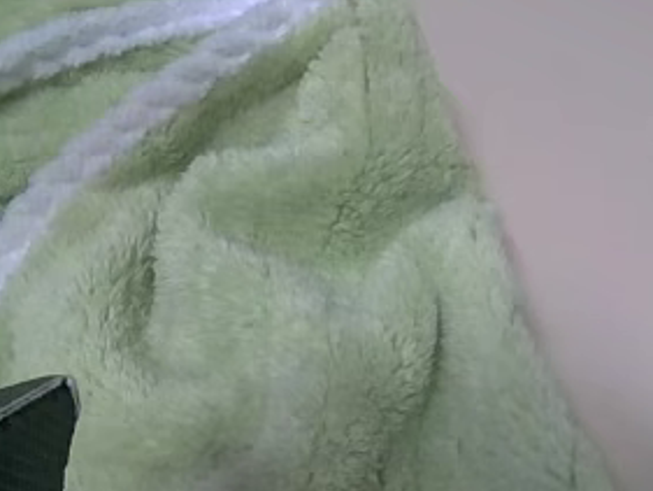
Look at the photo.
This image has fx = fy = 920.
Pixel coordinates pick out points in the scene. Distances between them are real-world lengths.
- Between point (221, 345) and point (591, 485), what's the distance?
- Roughly 6.5 centimeters in a straight line.
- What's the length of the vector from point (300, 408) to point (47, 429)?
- I get 6.4 centimeters.
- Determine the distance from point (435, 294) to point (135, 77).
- It's about 8.1 centimeters.
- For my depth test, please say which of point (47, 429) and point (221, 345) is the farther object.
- Point (221, 345), it's more distant.
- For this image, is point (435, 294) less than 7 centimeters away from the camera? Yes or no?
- No.
